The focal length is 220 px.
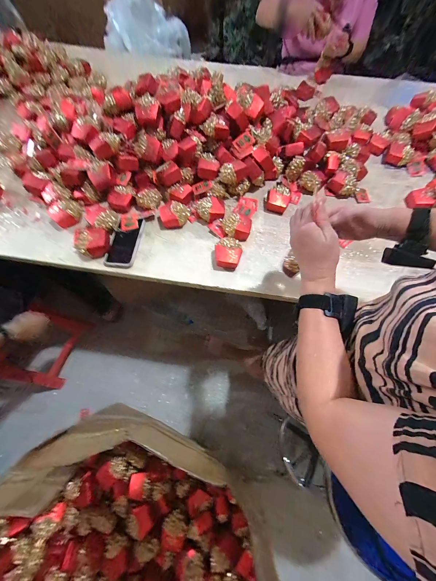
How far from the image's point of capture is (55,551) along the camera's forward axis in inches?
25.30

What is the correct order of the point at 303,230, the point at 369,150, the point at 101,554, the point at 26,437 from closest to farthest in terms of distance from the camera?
1. the point at 303,230
2. the point at 101,554
3. the point at 369,150
4. the point at 26,437

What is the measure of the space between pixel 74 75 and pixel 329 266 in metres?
1.289

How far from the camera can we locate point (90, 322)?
3.719 feet

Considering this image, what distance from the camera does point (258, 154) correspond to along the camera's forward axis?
67.4 centimetres

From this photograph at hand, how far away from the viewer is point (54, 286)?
1.035m

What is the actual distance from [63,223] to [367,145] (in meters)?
1.050

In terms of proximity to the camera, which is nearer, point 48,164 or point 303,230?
point 303,230

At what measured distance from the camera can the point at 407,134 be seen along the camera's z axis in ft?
2.652

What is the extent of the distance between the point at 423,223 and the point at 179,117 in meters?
0.700

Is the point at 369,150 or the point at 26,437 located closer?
the point at 369,150

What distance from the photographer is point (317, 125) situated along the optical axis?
76.6 cm

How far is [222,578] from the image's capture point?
0.597 meters

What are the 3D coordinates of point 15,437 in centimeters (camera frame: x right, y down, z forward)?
(-92.8, 67.5, 101.3)

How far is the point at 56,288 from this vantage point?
3.418 feet

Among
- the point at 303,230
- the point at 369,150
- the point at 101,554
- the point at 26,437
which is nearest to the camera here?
the point at 303,230

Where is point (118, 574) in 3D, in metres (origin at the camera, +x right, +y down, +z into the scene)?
(-0.267, 0.764, 0.594)

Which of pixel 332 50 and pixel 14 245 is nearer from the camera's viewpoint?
pixel 14 245

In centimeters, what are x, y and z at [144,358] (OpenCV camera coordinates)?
(-39.2, 36.1, 117.3)

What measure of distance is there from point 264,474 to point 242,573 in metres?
0.431

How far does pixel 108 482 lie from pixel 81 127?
1066 millimetres

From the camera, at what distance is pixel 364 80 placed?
104.1cm

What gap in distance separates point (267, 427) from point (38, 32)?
3107 millimetres
